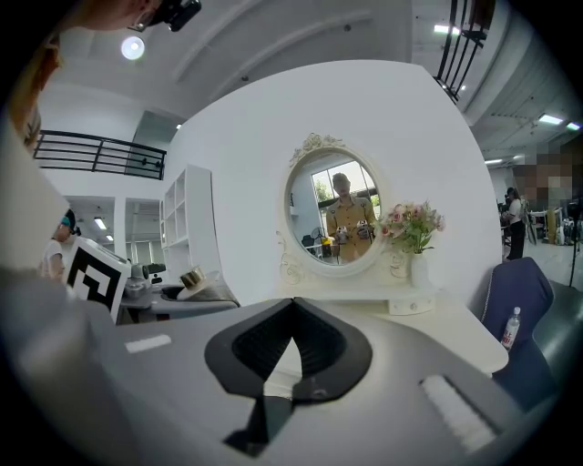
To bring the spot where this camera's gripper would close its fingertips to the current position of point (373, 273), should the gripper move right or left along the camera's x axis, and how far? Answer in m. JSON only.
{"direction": "right", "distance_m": 0.353}

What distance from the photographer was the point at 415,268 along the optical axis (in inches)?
15.08

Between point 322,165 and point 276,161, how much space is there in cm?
27.5

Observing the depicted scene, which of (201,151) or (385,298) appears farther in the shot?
(201,151)

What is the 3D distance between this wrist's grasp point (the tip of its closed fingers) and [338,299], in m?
0.478

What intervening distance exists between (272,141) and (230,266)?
3.084 ft

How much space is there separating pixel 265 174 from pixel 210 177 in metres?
0.718

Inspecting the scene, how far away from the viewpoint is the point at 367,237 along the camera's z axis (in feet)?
1.802

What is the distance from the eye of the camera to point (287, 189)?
71.1cm

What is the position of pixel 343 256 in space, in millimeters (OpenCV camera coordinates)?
(237, 117, 605)

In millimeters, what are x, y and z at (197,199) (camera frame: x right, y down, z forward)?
(-800, -263, 1006)

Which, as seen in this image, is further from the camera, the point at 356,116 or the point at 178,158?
the point at 178,158

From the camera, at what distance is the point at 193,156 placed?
1.396m

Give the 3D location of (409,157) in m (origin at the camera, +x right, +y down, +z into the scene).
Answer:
(0.500, -0.317, 0.439)

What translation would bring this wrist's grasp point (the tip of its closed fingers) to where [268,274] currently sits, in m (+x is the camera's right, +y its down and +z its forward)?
(-0.138, 0.209, 0.691)

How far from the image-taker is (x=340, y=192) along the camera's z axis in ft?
1.977

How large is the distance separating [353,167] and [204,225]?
1.142m

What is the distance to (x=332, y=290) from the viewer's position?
1.909ft

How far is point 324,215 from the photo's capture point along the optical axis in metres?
0.646

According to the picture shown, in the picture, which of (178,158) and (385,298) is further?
(178,158)

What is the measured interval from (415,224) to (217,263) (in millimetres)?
1293

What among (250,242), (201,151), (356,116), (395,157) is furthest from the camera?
(201,151)

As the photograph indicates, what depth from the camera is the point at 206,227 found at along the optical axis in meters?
1.044

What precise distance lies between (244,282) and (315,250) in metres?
0.595

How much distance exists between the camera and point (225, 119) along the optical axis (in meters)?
1.057

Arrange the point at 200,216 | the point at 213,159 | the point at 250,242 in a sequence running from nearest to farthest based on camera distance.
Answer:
1. the point at 250,242
2. the point at 200,216
3. the point at 213,159

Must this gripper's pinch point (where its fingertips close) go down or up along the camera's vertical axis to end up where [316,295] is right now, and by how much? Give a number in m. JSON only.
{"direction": "down", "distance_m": 0.228}
